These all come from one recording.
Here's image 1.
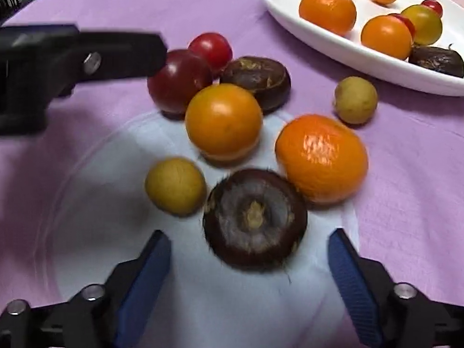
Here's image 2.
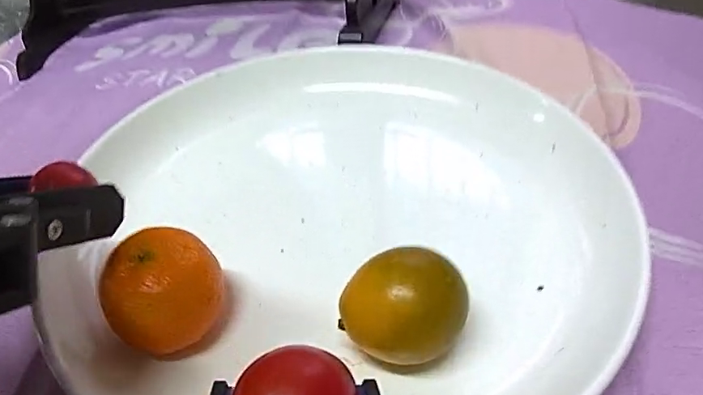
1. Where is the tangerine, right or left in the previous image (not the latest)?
right
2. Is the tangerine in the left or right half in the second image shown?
left
